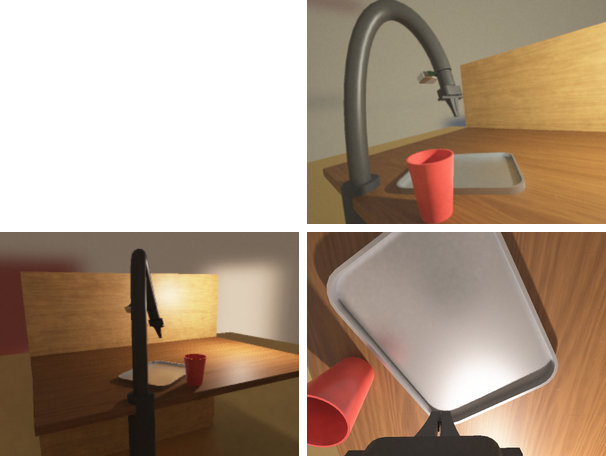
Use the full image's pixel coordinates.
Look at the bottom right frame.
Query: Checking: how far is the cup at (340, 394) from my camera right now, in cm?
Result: 23.1 centimeters.
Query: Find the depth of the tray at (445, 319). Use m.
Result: 0.282 meters.
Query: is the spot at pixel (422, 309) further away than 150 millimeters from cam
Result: Yes.
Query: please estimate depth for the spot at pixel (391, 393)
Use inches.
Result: 13.5 inches.
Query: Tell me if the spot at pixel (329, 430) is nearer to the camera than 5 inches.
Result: No.
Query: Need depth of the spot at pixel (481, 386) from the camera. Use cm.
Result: 33.2 centimeters.
